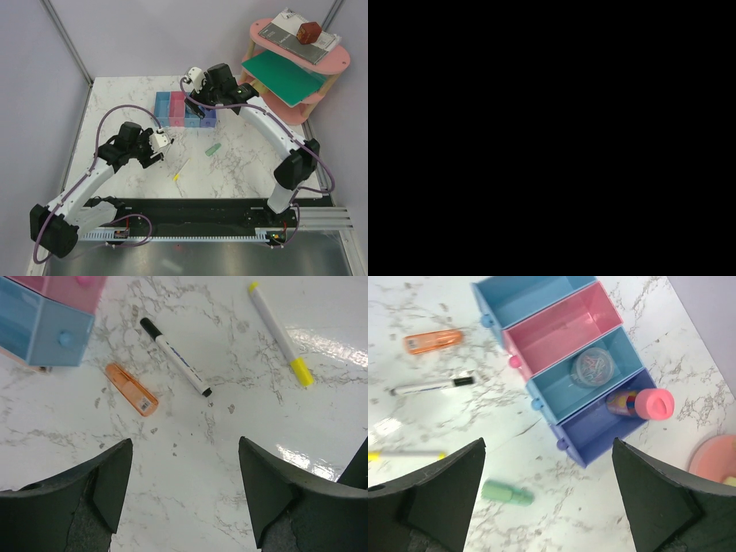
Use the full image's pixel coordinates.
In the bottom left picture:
depth at the desk seen at column 190, row 506 (meters)	0.297
camera range to the orange eraser seen at column 131, row 388 (meters)	0.282
Euclidean the desk seen at column 190, row 506–the orange eraser seen at column 131, row 388 (meters)	0.171
farther from viewpoint point column 224, row 320 vs point column 307, row 484	point column 224, row 320
estimated depth of point column 351, row 479 (meters)	0.243
depth at point column 329, row 426 (meters)	0.242
depth of point column 256, row 383 (meters)	0.255
point column 256, row 383 ↔ point column 307, row 484 distance (meters)	0.195
